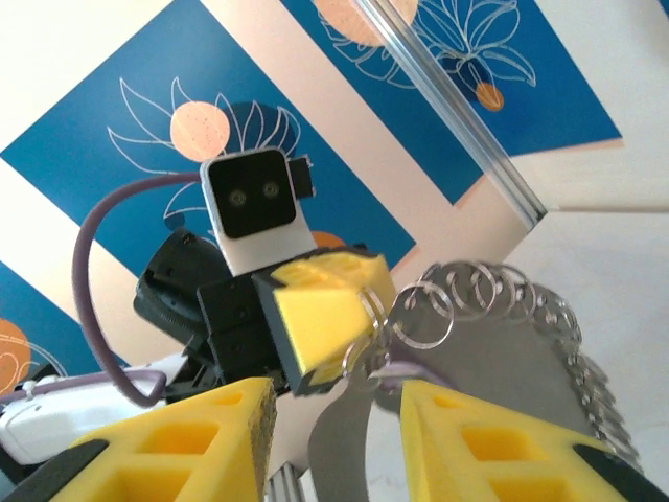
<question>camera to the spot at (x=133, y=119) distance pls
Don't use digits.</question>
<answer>sixty-nine centimetres</answer>
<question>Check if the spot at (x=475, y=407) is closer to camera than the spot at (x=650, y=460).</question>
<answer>yes</answer>
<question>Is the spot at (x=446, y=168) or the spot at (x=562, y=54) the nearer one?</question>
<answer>the spot at (x=562, y=54)</answer>
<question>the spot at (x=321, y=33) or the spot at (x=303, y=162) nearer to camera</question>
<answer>the spot at (x=303, y=162)</answer>
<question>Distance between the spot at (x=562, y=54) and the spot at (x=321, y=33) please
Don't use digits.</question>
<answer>forty-one centimetres</answer>
